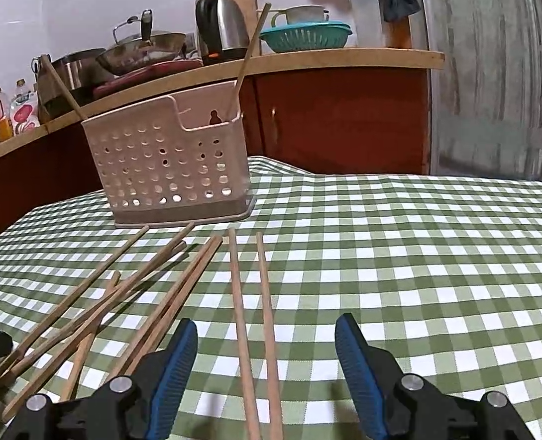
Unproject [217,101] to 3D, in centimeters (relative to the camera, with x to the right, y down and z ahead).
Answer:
(-5.9, -13.4, 32.2)

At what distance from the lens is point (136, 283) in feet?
0.81

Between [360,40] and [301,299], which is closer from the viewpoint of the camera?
[301,299]

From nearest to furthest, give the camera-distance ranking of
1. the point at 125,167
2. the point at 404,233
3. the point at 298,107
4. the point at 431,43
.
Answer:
the point at 404,233, the point at 125,167, the point at 298,107, the point at 431,43

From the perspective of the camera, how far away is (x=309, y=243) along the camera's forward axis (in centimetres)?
27.2

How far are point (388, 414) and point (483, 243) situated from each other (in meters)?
0.24

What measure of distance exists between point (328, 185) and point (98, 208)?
0.36 m

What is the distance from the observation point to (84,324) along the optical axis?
0.637 ft

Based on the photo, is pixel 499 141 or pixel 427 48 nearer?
pixel 427 48

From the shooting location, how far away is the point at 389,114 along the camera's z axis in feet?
1.95

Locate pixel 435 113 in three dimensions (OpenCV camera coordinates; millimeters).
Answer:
(791, -533, 1260)

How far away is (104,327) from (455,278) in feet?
0.90

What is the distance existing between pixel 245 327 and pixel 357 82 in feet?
1.86

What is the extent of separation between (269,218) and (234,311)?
14.2cm

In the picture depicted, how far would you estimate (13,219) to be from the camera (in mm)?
677

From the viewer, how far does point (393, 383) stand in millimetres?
72

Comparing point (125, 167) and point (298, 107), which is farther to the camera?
point (298, 107)

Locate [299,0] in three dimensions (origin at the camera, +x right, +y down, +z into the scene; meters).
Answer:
(0.112, -0.853, 0.952)

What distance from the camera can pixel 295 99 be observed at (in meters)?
0.62

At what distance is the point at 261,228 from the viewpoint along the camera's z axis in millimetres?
309

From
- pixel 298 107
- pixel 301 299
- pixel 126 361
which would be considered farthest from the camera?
pixel 298 107

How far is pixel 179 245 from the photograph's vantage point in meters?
0.30

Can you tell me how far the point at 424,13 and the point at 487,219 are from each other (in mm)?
1144
